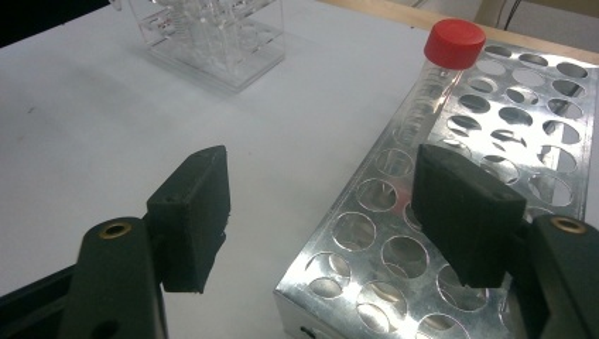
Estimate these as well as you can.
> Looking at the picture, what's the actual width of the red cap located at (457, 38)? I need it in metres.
0.020m.
